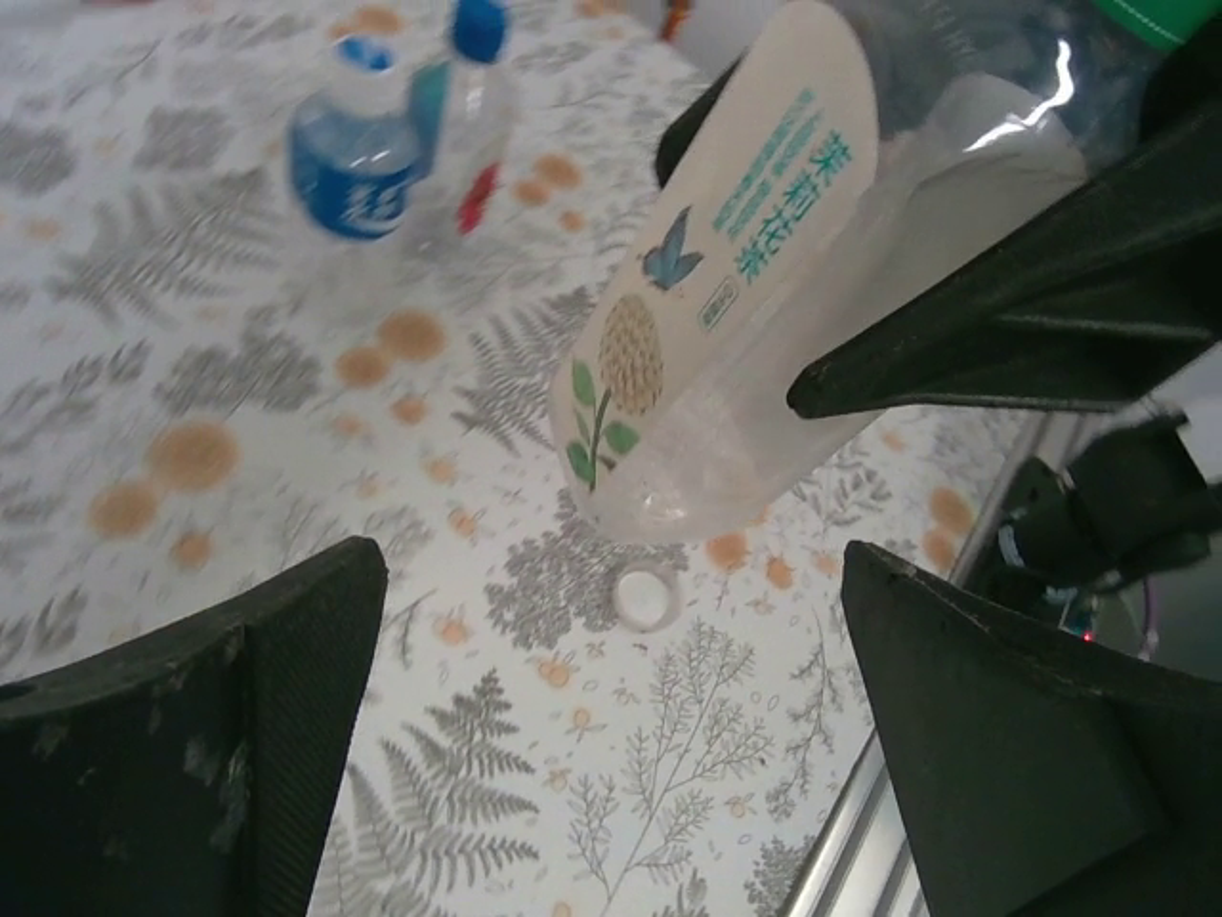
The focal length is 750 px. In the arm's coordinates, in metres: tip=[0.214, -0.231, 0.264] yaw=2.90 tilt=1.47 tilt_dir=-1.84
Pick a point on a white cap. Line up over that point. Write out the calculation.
White cap: at (644, 598)
Where the gripper would land: (445, 784)
Gap right in the image ≈ 0.100 m
Gap up in the image ≈ 0.108 m
Image right, in the arm's axes = (cos(yaw), sin(yaw)) = (cos(2.90), sin(2.90)) = (-0.971, 0.239)
Image up, in the arm's axes = (-sin(yaw), cos(yaw)) = (-0.239, -0.971)
Move = gap right * image right + gap up * image up = 0.100 * (-0.971, 0.239) + 0.108 * (-0.239, -0.971) = (-0.123, -0.081) m
Goal = tip + move = (0.214, -0.231) + (-0.123, -0.081) = (0.091, -0.312) m
Length of the move = sqrt((-0.123)^2 + (-0.081)^2) = 0.147 m
Already lined up (within 0.02 m)? 0.147 >= 0.02, so no
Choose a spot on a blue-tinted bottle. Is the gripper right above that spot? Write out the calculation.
Blue-tinted bottle: at (474, 119)
Where the gripper would land: (445, 784)
Gap right in the image ≈ -0.044 m (as if seen from straight overhead; perspective puts the point's pixel right of the landing spot)
Gap up in the image ≈ 0.341 m
Image right, in the arm's axes = (cos(yaw), sin(yaw)) = (cos(2.90), sin(2.90)) = (-0.971, 0.239)
Image up, in the arm's axes = (-sin(yaw), cos(yaw)) = (-0.239, -0.971)
Move = gap right * image right + gap up * image up = -0.044 * (-0.971, 0.239) + 0.341 * (-0.239, -0.971) = (-0.039, -0.342) m
Goal = tip + move = (0.214, -0.231) + (-0.039, -0.342) = (0.175, -0.573) m
Length of the move = sqrt((-0.039)^2 + (-0.342)^2) = 0.344 m
Lined up (within 0.02 m)? 0.344 >= 0.02, so no
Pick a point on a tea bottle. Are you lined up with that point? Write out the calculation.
Tea bottle: at (709, 325)
Where the gripper would land: (445, 784)
Gap right in the image ≈ 0.010 m
Gap up in the image ≈ 0.038 m
Image right, in the arm's axes = (cos(yaw), sin(yaw)) = (cos(2.90), sin(2.90)) = (-0.971, 0.239)
Image up, in the arm's axes = (-sin(yaw), cos(yaw)) = (-0.239, -0.971)
Move = gap right * image right + gap up * image up = 0.010 * (-0.971, 0.239) + 0.038 * (-0.239, -0.971) = (-0.019, -0.035) m
Goal = tip + move = (0.214, -0.231) + (-0.019, -0.035) = (0.195, -0.266) m
Length of the move = sqrt((-0.019)^2 + (-0.035)^2) = 0.040 m
Lined up (within 0.02 m)? 0.040 >= 0.02, so no
